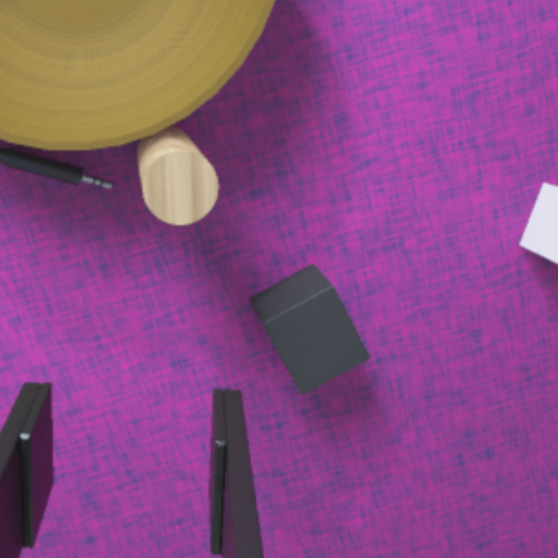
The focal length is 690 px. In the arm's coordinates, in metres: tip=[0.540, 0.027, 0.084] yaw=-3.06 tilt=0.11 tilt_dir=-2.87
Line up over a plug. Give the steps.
Plug: pixel (46, 167)
Where the gripper would land: (124, 225)
Offset right in the picture: about -0.033 m
Offset up in the picture: about 0.027 m
Picture right, in the arm's axes = (cos(yaw), sin(yaw)) = (cos(-3.06), sin(-3.06)) = (-0.997, -0.082)
Picture up, in the arm's axes = (-sin(yaw), cos(yaw)) = (0.082, -0.997)
Move = offset right * picture right + offset up * picture up = -0.033 * (-0.997, -0.082) + 0.027 * (0.082, -0.997) = (0.035, -0.024) m
Target = tip + move = (0.540, 0.027) + (0.035, -0.024) = (0.575, 0.003) m
Distance to move = sqrt(0.035^2 + (-0.024)^2) = 0.042 m
Lined up before moving (within 0.02 m)? 0.042 >= 0.02, so no
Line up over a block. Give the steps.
Block: pixel (310, 328)
Where the gripper would land: (124, 225)
Offset right in the picture: about 0.078 m
Offset up in the picture: about -0.037 m
Picture right, in the arm's axes = (cos(yaw), sin(yaw)) = (cos(-3.06), sin(-3.06)) = (-0.997, -0.082)
Picture up, in the arm's axes = (-sin(yaw), cos(yaw)) = (0.082, -0.997)
Move = offset right * picture right + offset up * picture up = 0.078 * (-0.997, -0.082) + (-0.037) * (0.082, -0.997) = (-0.081, 0.030) m
Target = tip + move = (0.540, 0.027) + (-0.081, 0.030) = (0.459, 0.057) m
Distance to move = sqrt((-0.081)^2 + 0.030^2) = 0.086 m
Lined up before moving (within 0.02 m)? 0.086 >= 0.02, so no
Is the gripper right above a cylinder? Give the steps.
Cylinder: pixel (176, 176)
Where the gripper would land: (124, 225)
Offset right in the picture: about 0.016 m
Offset up in the picture: about 0.036 m
Picture right, in the arm's axes = (cos(yaw), sin(yaw)) = (cos(-3.06), sin(-3.06)) = (-0.997, -0.082)
Picture up, in the arm's axes = (-sin(yaw), cos(yaw)) = (0.082, -0.997)
Move = offset right * picture right + offset up * picture up = 0.016 * (-0.997, -0.082) + 0.036 * (0.082, -0.997) = (-0.013, -0.037) m
Target = tip + move = (0.540, 0.027) + (-0.013, -0.037) = (0.527, -0.010) m
Distance to move = sqrt((-0.013)^2 + (-0.037)^2) = 0.039 m
Lined up (within 0.02 m)? 0.039 >= 0.02, so no
